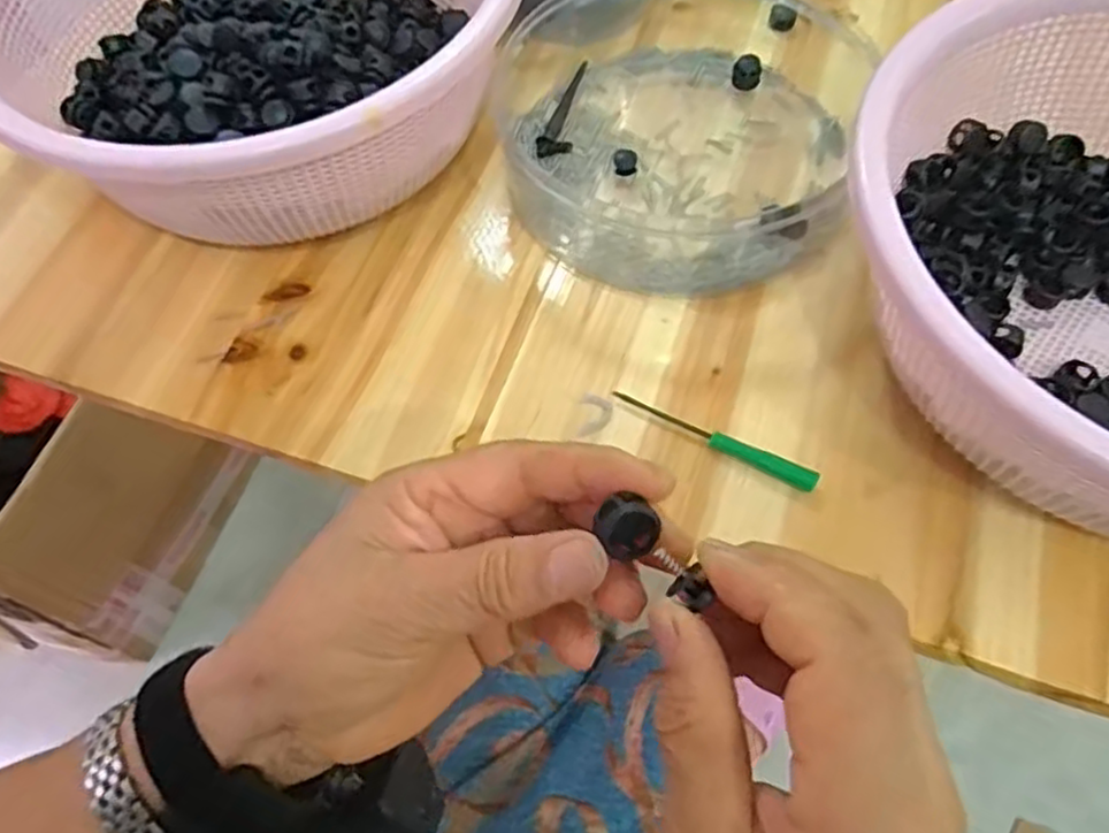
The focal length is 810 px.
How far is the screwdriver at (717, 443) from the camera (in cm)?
36.7
